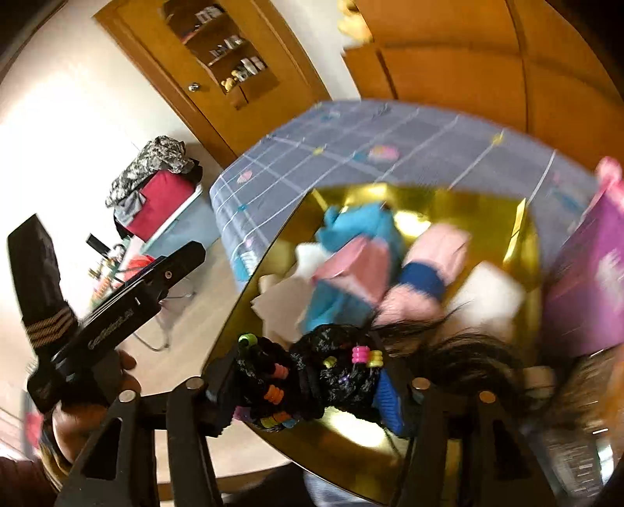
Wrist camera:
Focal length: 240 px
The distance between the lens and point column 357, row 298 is 187 mm.
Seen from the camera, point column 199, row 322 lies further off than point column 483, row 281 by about 1034 mm.
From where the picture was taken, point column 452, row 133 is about 320 mm away.
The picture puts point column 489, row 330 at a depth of 145 mm.
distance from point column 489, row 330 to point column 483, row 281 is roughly 46 mm
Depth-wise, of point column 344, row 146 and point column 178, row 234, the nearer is point column 344, row 146.
